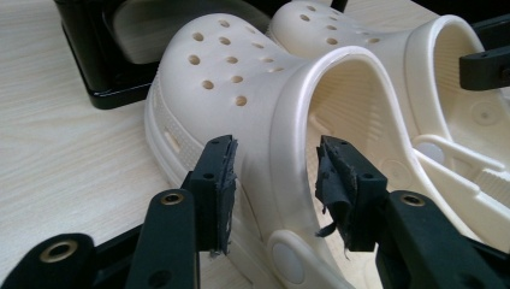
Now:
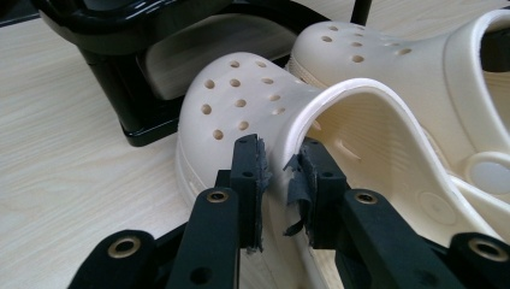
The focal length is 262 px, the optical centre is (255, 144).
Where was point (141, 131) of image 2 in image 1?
[108, 92]
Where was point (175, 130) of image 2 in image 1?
[144, 96]
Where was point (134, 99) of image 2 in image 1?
[104, 54]
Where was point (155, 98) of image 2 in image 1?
[125, 59]
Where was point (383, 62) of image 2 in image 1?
[364, 45]
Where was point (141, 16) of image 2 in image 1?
out of view
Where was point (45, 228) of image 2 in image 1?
out of view
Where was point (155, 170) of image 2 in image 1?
[123, 135]
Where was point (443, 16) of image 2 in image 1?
[404, 25]
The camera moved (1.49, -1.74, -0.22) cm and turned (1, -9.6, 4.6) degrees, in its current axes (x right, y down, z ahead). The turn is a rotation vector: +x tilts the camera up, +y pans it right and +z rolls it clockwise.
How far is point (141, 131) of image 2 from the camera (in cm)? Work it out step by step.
Match in image 1: (108, 92)
Lens distortion: small
With the camera's turn undone = (108, 92) rotated by (-1, 9.6, -4.6) degrees = (158, 110)
Disparity in y = 110 - 131 = -21 px
Pixels from centre = 110 - 144 = -34 px
Depth = (focal length · move down - pixels from centre · move ahead) / disparity = (262 · (-1.74) - (-34) · (-0.22)) / (-21) = (-455.88 - 7.48) / (-21) = -463.36 / (-21) = 22.1 cm
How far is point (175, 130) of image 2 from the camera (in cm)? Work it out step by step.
Match in image 1: (144, 96)
Lens distortion: small
With the camera's turn undone = (144, 96) rotated by (-1, 9.6, -4.6) degrees = (190, 110)
Disparity in y = 110 - 130 = -20 px
Pixels from centre = 110 - 144 = -34 px
Depth = (focal length · move down - pixels from centre · move ahead) / disparity = (262 · (-1.74) - (-34) · (-0.22)) / (-20) = (-455.88 - 7.48) / (-20) = -463.36 / (-20) = 23.2 cm
